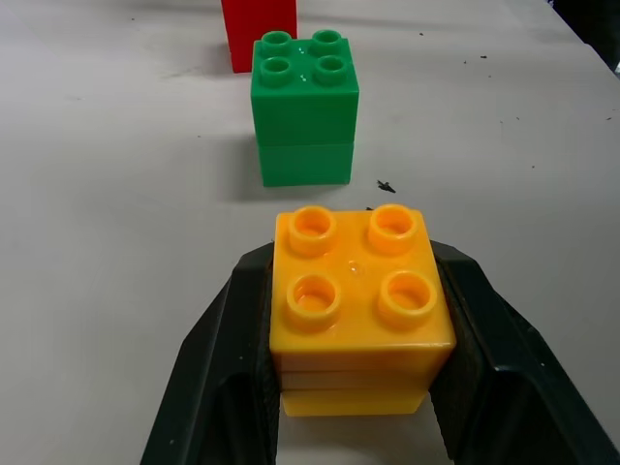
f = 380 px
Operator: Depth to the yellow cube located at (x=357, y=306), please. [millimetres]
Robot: 68mm
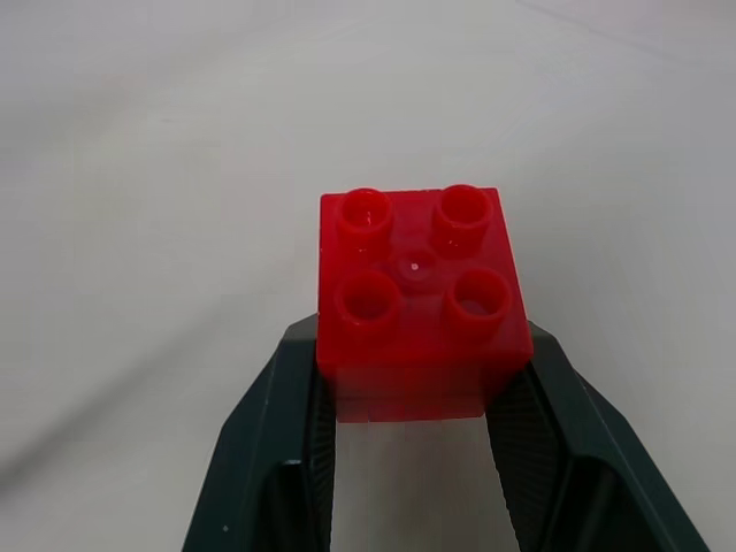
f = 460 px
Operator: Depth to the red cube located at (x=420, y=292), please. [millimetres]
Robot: 71mm
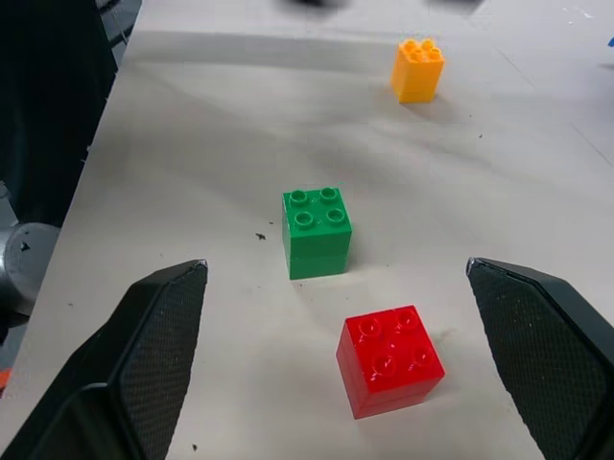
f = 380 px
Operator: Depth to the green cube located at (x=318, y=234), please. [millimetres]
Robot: 175mm
